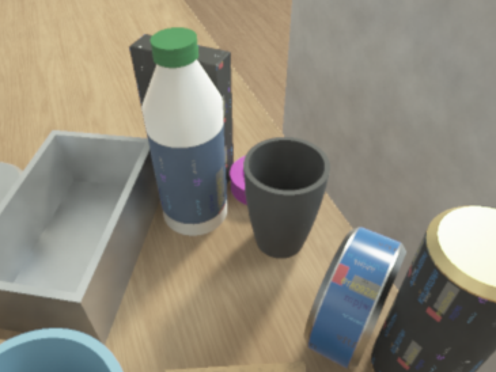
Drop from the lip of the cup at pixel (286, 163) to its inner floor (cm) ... 8.0
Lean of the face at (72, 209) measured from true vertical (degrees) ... 90
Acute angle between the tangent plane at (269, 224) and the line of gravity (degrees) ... 6
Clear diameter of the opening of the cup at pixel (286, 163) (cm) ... 5.3
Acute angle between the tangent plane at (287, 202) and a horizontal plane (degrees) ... 88
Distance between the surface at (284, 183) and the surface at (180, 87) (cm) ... 12.3
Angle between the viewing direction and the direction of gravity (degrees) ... 45
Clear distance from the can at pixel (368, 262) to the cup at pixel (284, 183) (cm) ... 3.0
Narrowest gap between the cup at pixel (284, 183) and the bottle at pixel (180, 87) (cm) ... 2.2
